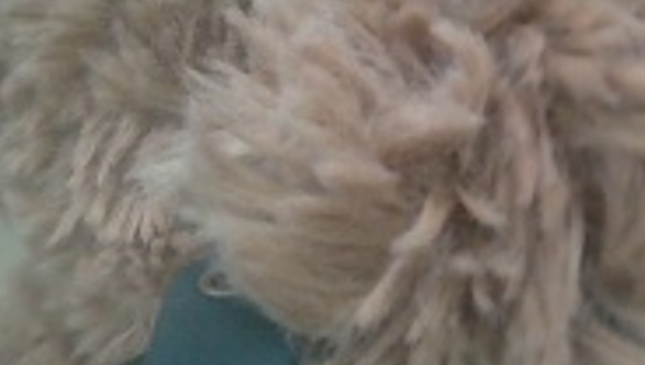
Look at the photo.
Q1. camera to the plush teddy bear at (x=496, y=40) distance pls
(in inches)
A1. 2.7 inches

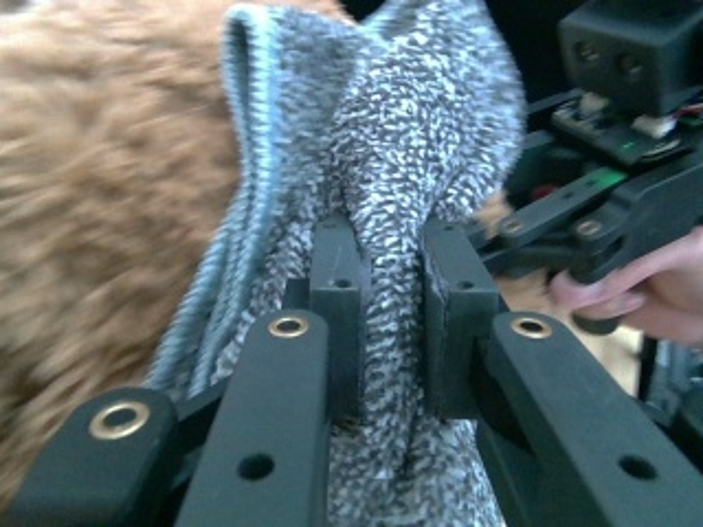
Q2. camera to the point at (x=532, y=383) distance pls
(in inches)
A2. 2.5 inches

